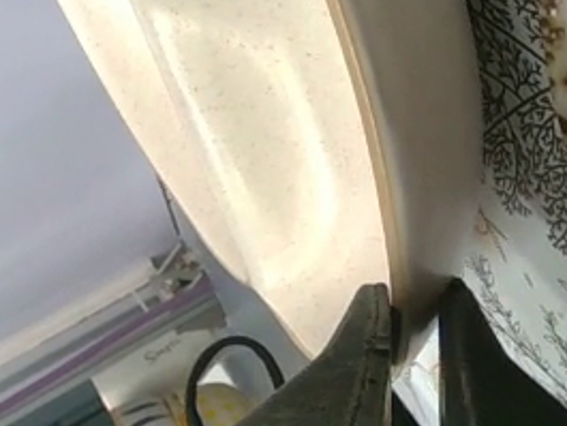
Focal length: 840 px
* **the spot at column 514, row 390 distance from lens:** 9.3 centimeters
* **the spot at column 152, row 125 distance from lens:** 26.2 centimeters
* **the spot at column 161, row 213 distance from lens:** 63.7 centimeters
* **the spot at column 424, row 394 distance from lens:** 27.8 centimeters
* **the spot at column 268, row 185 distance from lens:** 19.3 centimeters
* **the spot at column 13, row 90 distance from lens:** 48.4 centimeters
